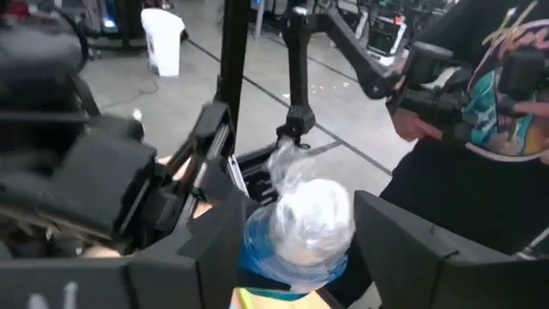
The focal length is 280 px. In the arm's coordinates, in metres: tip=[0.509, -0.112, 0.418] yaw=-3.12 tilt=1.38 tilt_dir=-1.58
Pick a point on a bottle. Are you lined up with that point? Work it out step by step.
Bottle: at (298, 230)
Going straight down, the gripper lands at: (290, 255)
Error right in the picture: about 0.002 m
Error up in the picture: about 0.005 m
Picture right, in the arm's axes = (cos(yaw), sin(yaw)) = (cos(-3.12), sin(-3.12)) = (-1.000, -0.022)
Picture up, in the arm's axes = (-sin(yaw), cos(yaw)) = (0.022, -1.000)
Move = error right * picture right + error up * picture up = 0.002 * (-1.000, -0.022) + 0.005 * (0.022, -1.000) = (-0.002, -0.005) m
Target = tip + move = (0.509, -0.112) + (-0.002, -0.005) = (0.507, -0.117) m
Distance to move = sqrt((-0.002)^2 + (-0.005)^2) = 0.005 m
Lined up (within 0.02 m)? 0.005 < 0.02, so yes
